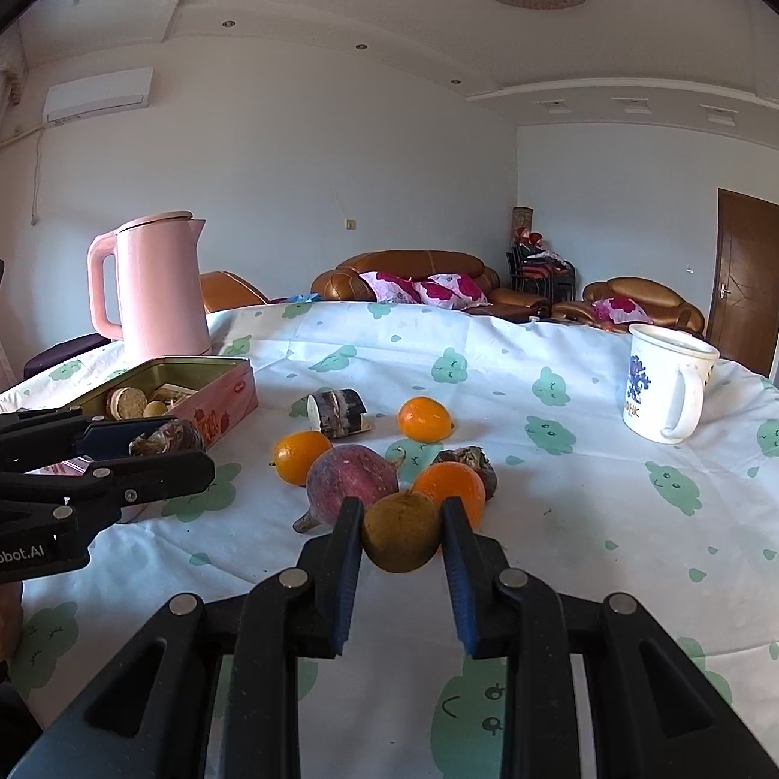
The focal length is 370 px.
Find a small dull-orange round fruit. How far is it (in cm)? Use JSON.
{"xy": [292, 455], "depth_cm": 22.4}
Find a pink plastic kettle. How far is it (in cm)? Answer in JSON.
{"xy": [156, 250], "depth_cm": 37.8}
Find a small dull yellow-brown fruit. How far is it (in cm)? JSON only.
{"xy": [402, 525], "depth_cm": 10.4}
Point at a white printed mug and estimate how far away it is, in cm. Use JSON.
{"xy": [672, 364], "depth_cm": 25.2}
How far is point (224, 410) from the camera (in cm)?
29.5
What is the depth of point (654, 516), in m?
0.195
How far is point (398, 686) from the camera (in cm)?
11.5
